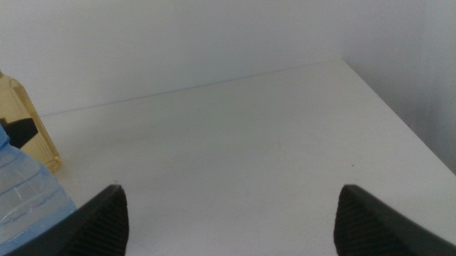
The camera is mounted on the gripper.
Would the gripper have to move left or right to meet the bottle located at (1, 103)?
Left.
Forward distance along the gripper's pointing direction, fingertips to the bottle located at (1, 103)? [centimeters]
28.7 centimeters.
